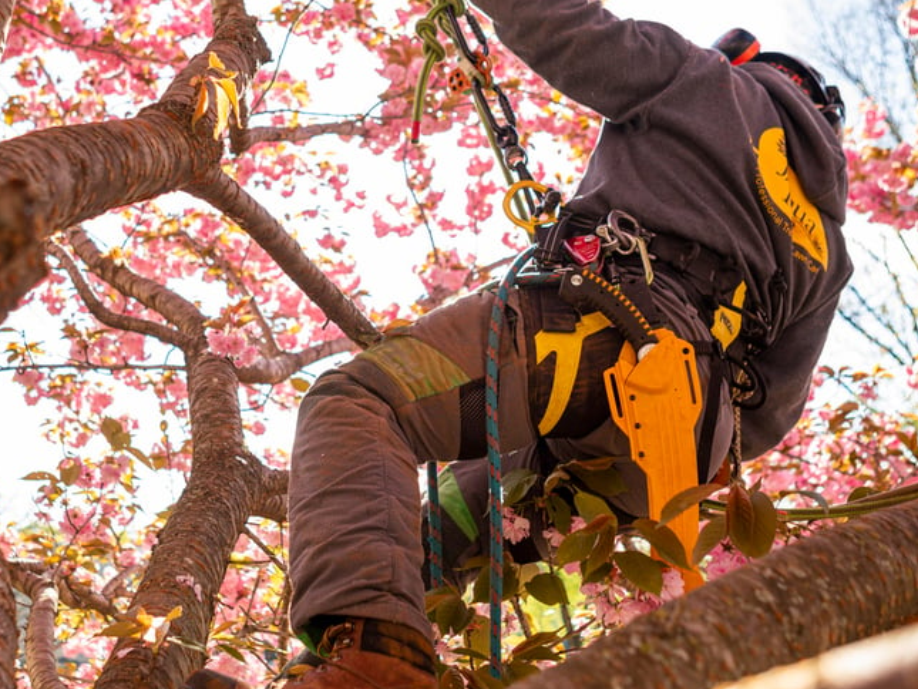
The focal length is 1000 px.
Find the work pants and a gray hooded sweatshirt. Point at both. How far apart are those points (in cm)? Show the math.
Work pants: pixel (450, 426), depth ≈ 132.6 cm
Gray hooded sweatshirt: pixel (688, 154), depth ≈ 142.5 cm
Difference across the image ≈ 51.4 cm
Depth difference = 142.5 - 132.6 = 9.9 cm
Straight-line distance = √(difference across the image² + depth difference²) = √(51.4² + 9.9²) = 52.3 cm
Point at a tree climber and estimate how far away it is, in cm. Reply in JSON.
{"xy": [638, 238], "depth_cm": 135.9}
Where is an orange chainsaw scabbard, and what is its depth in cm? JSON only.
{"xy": [661, 429], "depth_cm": 124.9}
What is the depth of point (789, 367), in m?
1.620
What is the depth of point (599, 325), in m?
1.321
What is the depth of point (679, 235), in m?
1.406
